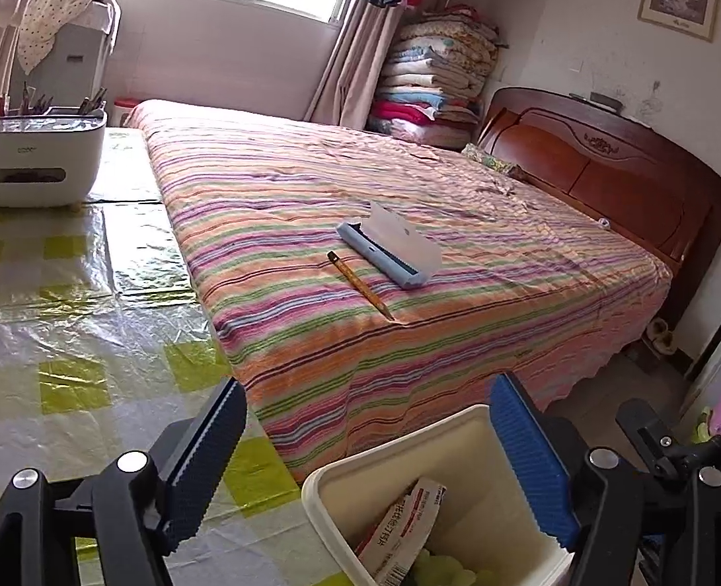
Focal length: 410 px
Query: Find the real distance, not the image one, between the green plush toy seen at [445, 571] and the cream trash bin seen at [329, 492].
Options: 4 centimeters | 11 centimeters | 6 centimeters | 19 centimeters
Result: 19 centimeters
Query: Find the real distance, not the image one, between the blue case seen at [382, 254] and the striped bed seen at [324, 197].
Options: 41 centimeters | 19 centimeters | 28 centimeters
Result: 28 centimeters
Query: Find the real distance, not the image one, between the white organizer box seen at [38, 158] and the white medicine box seen at [402, 525].
Options: 59 centimeters | 204 centimeters | 110 centimeters | 32 centimeters
Result: 59 centimeters
Query: Find the real distance, not the image one, between the yellow-checked plastic cover seen at [38, 287] and the pencil seen at [359, 284].
Options: 37 centimeters | 281 centimeters | 72 centimeters | 142 centimeters
Result: 37 centimeters
Query: Find the real distance, not the image one, between pixel [170, 372] and pixel [685, 164].
Options: 227 centimeters | 445 centimeters
Result: 227 centimeters
